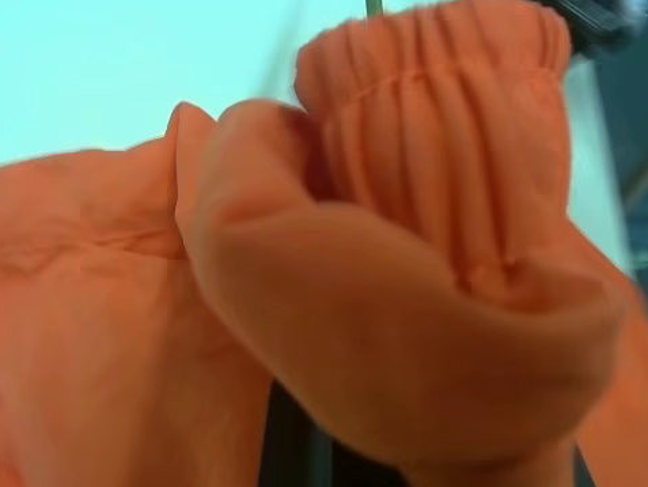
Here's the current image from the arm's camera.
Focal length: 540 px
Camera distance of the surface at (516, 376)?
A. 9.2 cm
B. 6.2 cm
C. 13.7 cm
B
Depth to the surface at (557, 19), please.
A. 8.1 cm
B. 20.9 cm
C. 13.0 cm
A
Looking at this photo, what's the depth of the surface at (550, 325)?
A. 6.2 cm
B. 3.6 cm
A
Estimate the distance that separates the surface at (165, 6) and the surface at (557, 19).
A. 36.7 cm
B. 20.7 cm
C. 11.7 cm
A
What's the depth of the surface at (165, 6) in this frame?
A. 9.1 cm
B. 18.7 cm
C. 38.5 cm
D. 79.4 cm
C
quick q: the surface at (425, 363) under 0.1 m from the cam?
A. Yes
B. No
A
